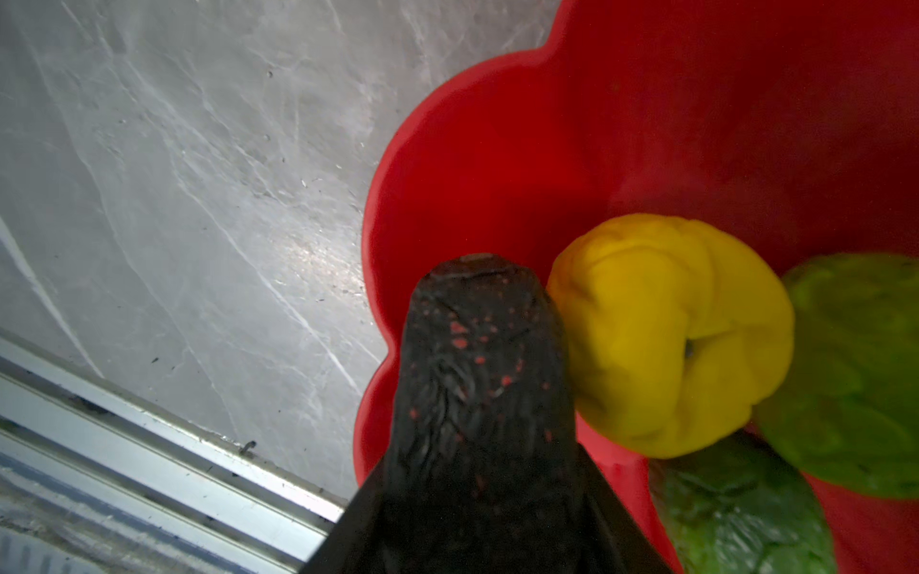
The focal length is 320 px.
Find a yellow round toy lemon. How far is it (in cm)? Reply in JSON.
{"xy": [675, 305], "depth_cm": 7.5}
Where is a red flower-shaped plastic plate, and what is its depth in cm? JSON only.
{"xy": [534, 144], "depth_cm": 10.2}
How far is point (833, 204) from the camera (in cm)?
12.2
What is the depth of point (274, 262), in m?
0.144
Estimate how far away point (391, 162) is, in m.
0.084
